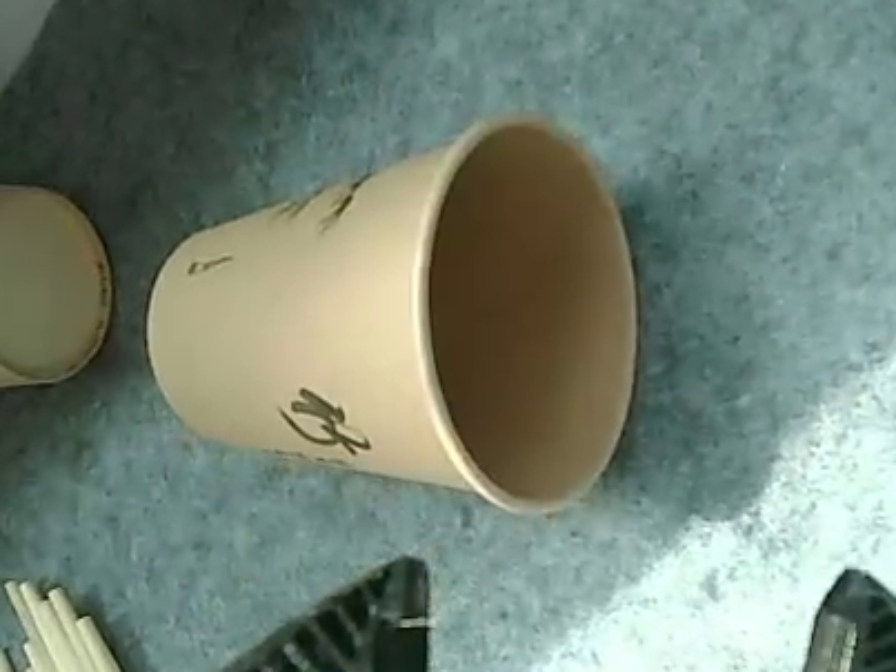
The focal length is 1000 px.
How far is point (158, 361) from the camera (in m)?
0.218
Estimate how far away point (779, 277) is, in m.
0.209
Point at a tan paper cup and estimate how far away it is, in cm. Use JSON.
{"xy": [419, 321], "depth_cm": 15.8}
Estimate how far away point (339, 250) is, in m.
0.174
